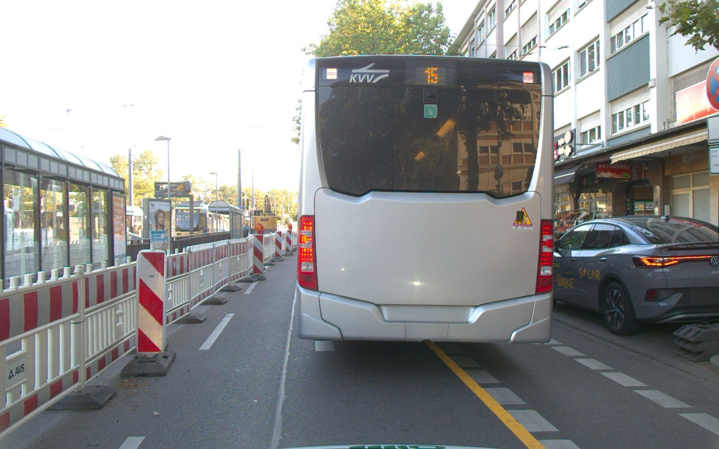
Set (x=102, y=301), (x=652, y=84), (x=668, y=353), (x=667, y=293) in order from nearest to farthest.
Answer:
1. (x=102, y=301)
2. (x=668, y=353)
3. (x=667, y=293)
4. (x=652, y=84)

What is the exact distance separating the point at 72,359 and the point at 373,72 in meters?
3.51

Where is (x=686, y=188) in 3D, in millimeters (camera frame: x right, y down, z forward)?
(9647, -942, 18135)

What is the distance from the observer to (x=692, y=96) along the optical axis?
14.2 meters

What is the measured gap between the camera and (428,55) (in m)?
5.80

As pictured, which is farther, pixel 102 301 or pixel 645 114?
pixel 645 114

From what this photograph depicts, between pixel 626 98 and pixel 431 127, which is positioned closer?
pixel 431 127

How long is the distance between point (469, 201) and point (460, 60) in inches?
51.0

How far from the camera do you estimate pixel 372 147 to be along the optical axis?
5708 mm

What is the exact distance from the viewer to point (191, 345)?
722 cm

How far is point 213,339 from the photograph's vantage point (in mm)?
7957

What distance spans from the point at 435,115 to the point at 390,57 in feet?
2.29

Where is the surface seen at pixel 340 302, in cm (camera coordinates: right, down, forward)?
(-23, 73, 570)

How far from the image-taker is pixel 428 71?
5.80 metres

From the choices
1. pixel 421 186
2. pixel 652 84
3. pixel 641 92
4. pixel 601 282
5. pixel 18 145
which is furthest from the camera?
pixel 641 92

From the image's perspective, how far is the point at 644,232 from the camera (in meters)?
8.23

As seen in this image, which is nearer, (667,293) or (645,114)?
(667,293)

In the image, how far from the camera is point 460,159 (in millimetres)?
5731

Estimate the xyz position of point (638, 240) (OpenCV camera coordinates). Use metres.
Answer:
(3.76, 0.25, 8.33)

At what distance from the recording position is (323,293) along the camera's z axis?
5.73 metres

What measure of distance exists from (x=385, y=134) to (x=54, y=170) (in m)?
8.09

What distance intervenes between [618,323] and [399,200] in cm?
454

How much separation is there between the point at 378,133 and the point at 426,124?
47cm
